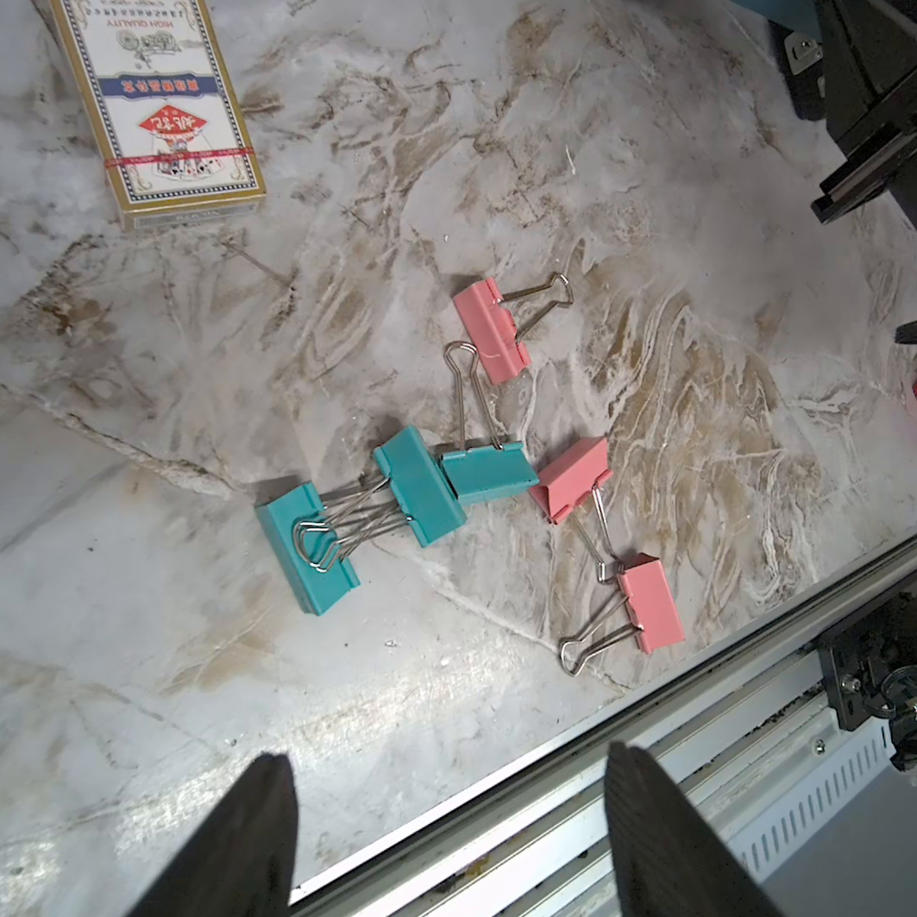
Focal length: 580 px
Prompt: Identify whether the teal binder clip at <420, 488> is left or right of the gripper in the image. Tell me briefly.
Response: Hmm, left.

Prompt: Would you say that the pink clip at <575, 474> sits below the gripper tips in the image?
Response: No.

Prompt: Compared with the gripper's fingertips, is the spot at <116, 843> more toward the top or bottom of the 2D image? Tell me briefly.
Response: The spot at <116, 843> is nearer the bottom of the 2D image than the gripper's fingertips.

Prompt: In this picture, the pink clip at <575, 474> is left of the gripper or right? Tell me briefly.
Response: That's right.

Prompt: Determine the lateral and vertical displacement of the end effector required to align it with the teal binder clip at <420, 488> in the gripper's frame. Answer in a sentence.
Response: The gripper should go 1.5 cm to the left and 5.2 cm down.

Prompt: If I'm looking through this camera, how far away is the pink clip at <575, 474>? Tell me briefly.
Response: 32.6 cm, roughly.

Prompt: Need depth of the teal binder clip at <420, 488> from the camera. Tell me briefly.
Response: 27.6 cm or so.

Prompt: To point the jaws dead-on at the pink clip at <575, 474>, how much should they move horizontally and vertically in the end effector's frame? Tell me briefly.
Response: Go 6.9 cm to the right and 7.1 cm down.

